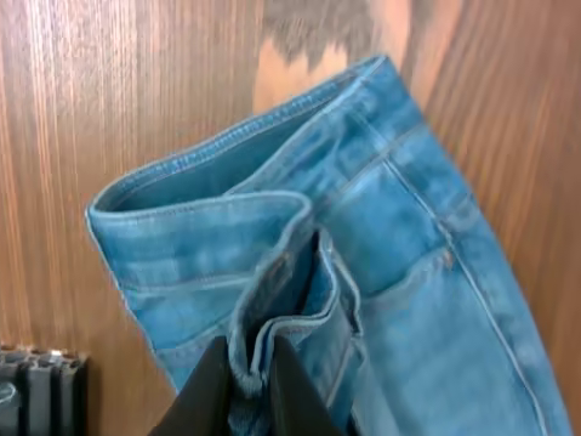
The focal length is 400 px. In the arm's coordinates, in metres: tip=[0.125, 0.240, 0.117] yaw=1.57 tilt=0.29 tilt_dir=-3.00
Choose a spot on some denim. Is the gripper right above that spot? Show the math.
Denim: at (279, 204)
Going straight down, the gripper lands at: (262, 240)
Gap right in the picture ≈ 0.008 m
Gap up in the picture ≈ 0.025 m
Picture right, in the arm's axes = (cos(yaw), sin(yaw)) = (cos(1.57), sin(1.57)) = (0.001, 1.000)
Picture up, in the arm's axes = (-sin(yaw), cos(yaw)) = (-1.000, 0.001)
Move = gap right × picture right + gap up × picture up = 0.008 × (0.001, 1.000) + 0.025 × (-1.000, 0.001) = (-0.025, 0.008) m
Goal = tip + move = (0.125, 0.240) + (-0.025, 0.008) = (0.100, 0.248) m
Length of the move = √((-0.025)² + 0.008²) = 0.026 m
Lined up (within 0.02 m)? 0.026 ≥ 0.02, so no
